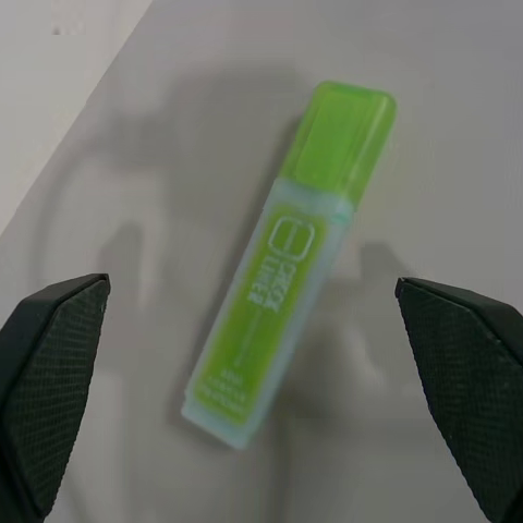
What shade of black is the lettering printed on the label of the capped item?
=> White
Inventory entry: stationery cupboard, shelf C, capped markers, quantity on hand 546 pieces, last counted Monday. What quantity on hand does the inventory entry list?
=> 546 pieces
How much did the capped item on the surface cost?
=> Can't tell from the photo
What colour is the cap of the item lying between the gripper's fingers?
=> Bright green
Verify: width of the stubby light-green marker at [292, 272] > 1 cm? Return a boolean.
=> True
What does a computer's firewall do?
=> It monitors network traffic and blocks connections that its rules don't allow.
